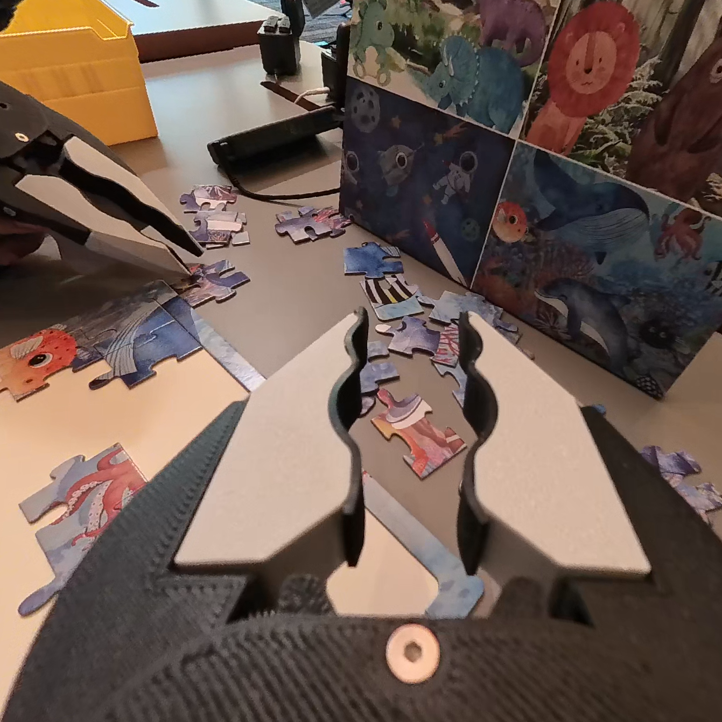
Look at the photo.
### Distance of the yellow bin near [61, 61] from the lens?
(A) 1527mm
(B) 420mm
(C) 646mm
(D) 993mm
(B)

### Has the spot at [673, 414] got more than 500mm of space between it and the camera?
(A) Yes
(B) No
(B)

### is the picture board near [626, 117] further away than 140mm from cam
(A) Yes
(B) No
(A)

### Is the spot at [122, 362] nearer than 200mm to the camera or not?
(A) Yes
(B) No
(B)

### the spot at [152, 199] further than 600mm from cam
(A) Yes
(B) No
(B)

### What is the depth value of the spot at [171, 46]?
(A) 692mm
(B) 2680mm
(C) 1361mm
(A)

